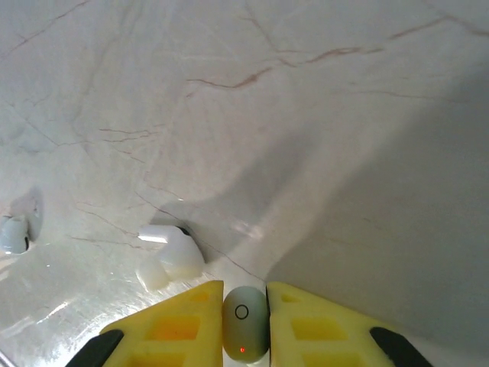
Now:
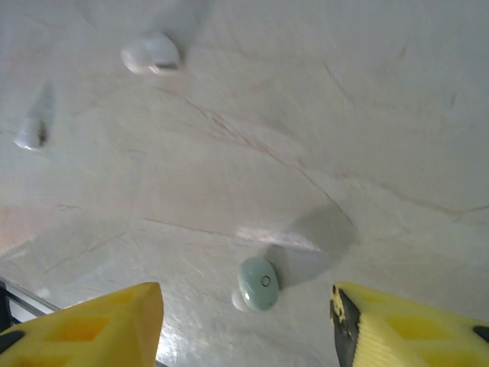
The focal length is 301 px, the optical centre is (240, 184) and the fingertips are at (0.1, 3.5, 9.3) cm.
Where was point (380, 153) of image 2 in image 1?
out of view
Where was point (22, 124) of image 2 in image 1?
[3, 228]
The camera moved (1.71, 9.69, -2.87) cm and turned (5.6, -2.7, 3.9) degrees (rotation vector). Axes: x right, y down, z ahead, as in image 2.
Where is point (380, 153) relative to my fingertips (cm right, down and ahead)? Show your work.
In image 1: out of view, so can't triangulate
Depth by eye: about 9.6 cm
Right of the camera = (x - centre x) * depth / focal length = (380 - 240) * 9.6 / 301 = 4.5 cm
Down from the camera = (y - centre y) * depth / focal length = (153 - 184) * 9.6 / 301 = -1.0 cm
Offset = (right, down, depth) - fingertips = (4.5, -1.0, 9.6) - (0.1, 3.5, 9.3) = (4.4, -4.5, 0.3) cm
Between the fingers? no
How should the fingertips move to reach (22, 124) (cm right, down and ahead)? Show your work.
In image 1: (3, 228)
Lens distortion: small
With the camera's turn undone = (3, 228) rotated by (-5.6, 2.7, -3.9) degrees = (25, 272)
Shift in y = 272 - 124 = 148 px
Pixels from centre = 272 - 184 = 88 px
Depth = (focal length * move down - pixels from centre * move ahead) / shift = (301 * 9.69 - 88 * (-2.87)) / 148 = (2916.69 - (-252.56)) / 148 = 3169.25 / 148 = 21.4 cm
Right of the camera: about -15.7 cm
Down from the camera: about -4.3 cm
Offset = (right, down, depth) - fingertips = (-15.7, -4.3, 21.4) - (0.1, 3.5, 9.3) = (-15.8, -7.8, 12.1) cm
Between the fingers? no
